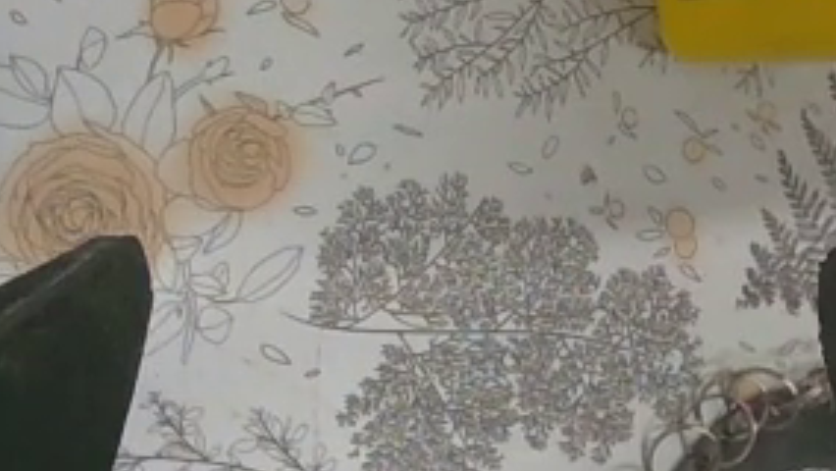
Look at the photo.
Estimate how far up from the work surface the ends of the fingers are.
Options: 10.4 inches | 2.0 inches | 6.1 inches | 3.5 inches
6.1 inches
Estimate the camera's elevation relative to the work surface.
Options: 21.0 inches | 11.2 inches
11.2 inches
